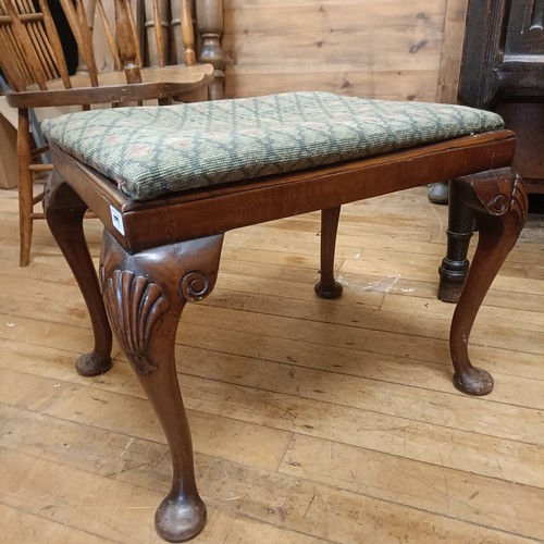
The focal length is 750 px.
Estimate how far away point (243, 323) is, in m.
1.54
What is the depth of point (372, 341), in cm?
145.2
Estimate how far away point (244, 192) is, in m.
0.91
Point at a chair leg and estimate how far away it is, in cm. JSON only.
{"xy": [486, 262], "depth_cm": 117.4}
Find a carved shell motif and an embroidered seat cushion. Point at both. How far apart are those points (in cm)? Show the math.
Carved shell motif: at (134, 313), depth: about 88.1 cm
Embroidered seat cushion: at (248, 138), depth: about 91.3 cm
Gap across the image: about 24.9 cm
Depth gap = 91.3 - 88.1 = 3.2 cm
Straight-line distance = sqrt(gap across the image^2 + depth gap^2) = sqrt(24.9^2 + 3.2^2) = 25.1 cm
